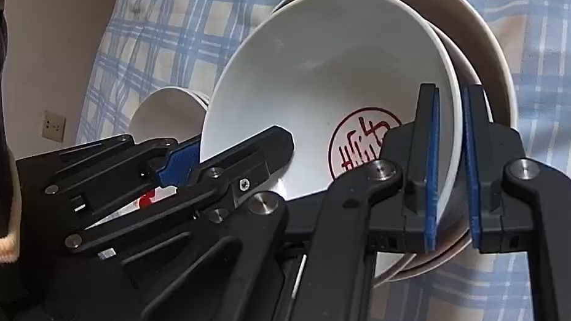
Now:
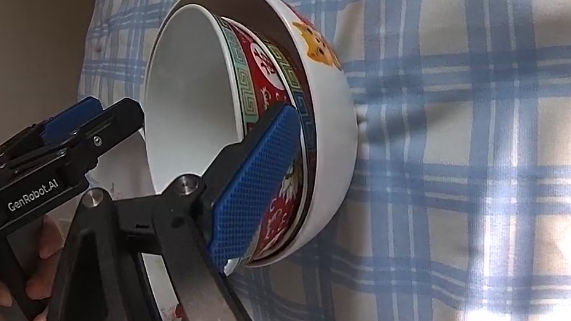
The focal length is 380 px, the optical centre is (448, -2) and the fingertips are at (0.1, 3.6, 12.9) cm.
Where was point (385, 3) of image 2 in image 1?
[548, 22]
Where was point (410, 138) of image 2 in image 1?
[552, 153]
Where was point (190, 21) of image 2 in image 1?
[352, 4]
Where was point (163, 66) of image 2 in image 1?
[283, 43]
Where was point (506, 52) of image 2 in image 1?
out of view
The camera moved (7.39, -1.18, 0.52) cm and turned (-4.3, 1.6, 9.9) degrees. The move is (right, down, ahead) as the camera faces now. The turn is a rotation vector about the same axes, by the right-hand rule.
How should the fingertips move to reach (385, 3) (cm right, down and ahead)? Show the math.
Match in image 1: (548, 22)
Lens distortion: small
Corrected for the turn = (548, 22) rotated by (4.3, -1.6, -9.9) degrees = (537, -23)
Disparity in x = 537 − 385 = 152 px
Pixels from centre = 537 − 448 = 89 px
Depth = (focal length × move right − pixels from centre × move ahead) / disparity = (380 × 7.39 − 89 × 0.52) / 152 = (2808.2 − 46.28) / 152 = 2761.92 / 152 = 18.2 cm
Right of the camera = (x − centre x) × depth / focal length = (385 − 448) × 18.2 / 380 = -3.0 cm
Down from the camera = (y − centre y) × depth / focal length = (3 − (-2)) × 18.2 / 380 = 0.2 cm
From the fingertips = (right, down, depth) − fingertips = (-3.0, 0.2, 18.2) − (0.1, 3.6, 12.9) = (-3.1, -3.4, 5.3) cm
Is that point where the fingertips would close? no
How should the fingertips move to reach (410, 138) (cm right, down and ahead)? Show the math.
Match in image 1: (552, 153)
Lens distortion: too large to triangulate
Depth by eye ≈ 16.3 cm
Right of the camera ≈ -1.7 cm
Down from the camera ≈ 6.3 cm
From the fingertips = (right, down, depth) − fingertips = (-1.7, 6.3, 16.3) − (0.1, 3.6, 12.9) = (-1.8, 2.7, 3.4) cm
Is that point where the fingertips would close? no
